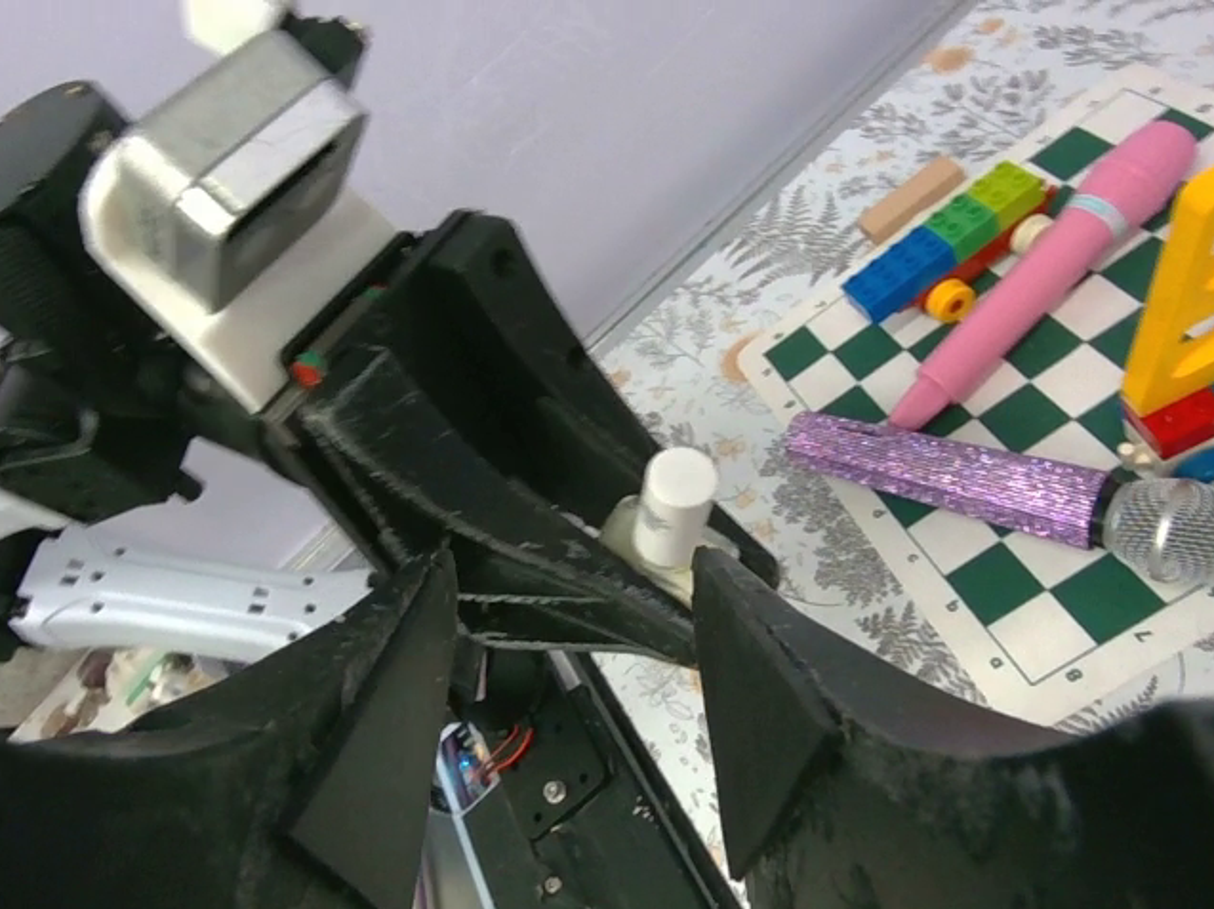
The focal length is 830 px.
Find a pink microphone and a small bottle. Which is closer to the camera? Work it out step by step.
Pink microphone: pixel (1131, 181), depth ≈ 47.5 cm
Small bottle: pixel (654, 532), depth ≈ 19.0 cm
Comparison: 19.0 < 47.5
Closer: small bottle
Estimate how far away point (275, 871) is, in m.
0.063
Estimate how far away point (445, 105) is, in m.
0.636
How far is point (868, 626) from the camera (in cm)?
47.5
